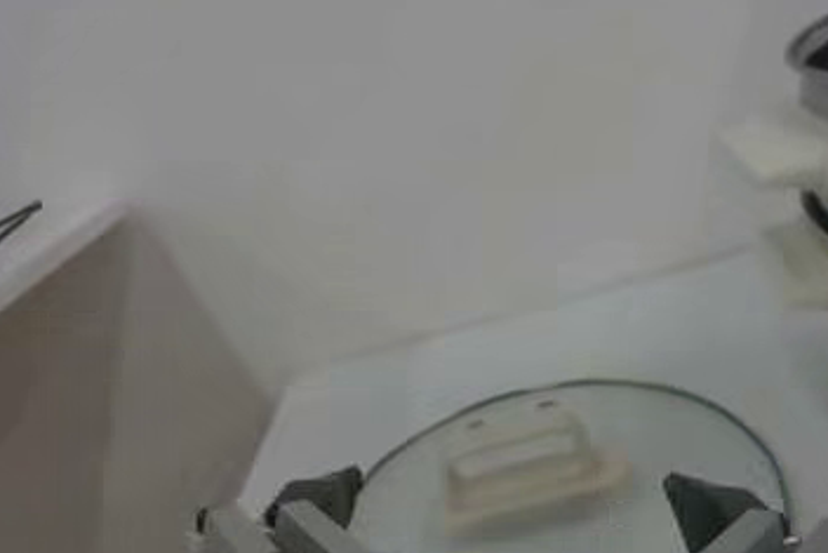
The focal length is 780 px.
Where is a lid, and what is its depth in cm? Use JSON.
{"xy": [532, 476], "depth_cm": 41.5}
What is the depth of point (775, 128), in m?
0.34
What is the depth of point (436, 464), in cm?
51.5
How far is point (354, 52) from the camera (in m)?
0.61
